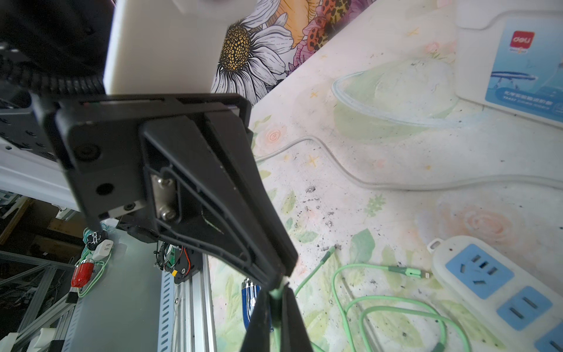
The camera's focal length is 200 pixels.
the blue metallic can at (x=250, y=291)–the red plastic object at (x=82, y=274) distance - 60.8 centimeters
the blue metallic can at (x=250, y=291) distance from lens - 28.2 centimeters
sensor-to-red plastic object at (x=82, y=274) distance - 57.1 centimeters
